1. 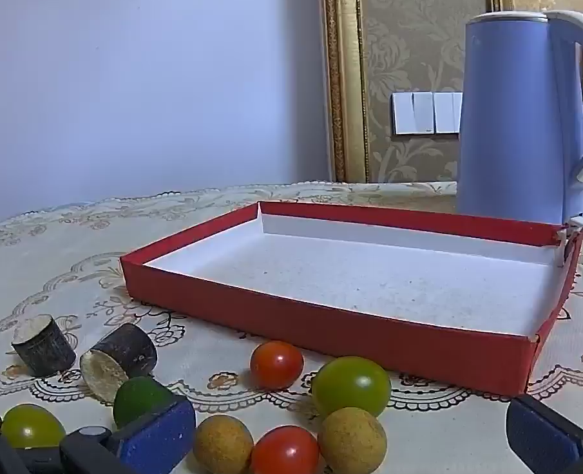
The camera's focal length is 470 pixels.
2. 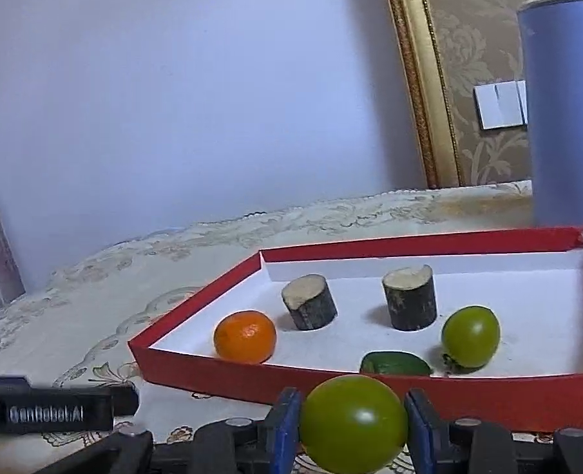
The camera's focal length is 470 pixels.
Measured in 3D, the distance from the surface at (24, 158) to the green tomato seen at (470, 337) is 1361 mm.
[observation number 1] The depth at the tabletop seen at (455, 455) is 180 mm.
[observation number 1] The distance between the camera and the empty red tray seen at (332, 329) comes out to 257 mm.
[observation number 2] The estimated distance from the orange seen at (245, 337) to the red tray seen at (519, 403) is 188 mm.
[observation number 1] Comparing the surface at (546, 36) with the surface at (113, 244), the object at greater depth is the surface at (113, 244).
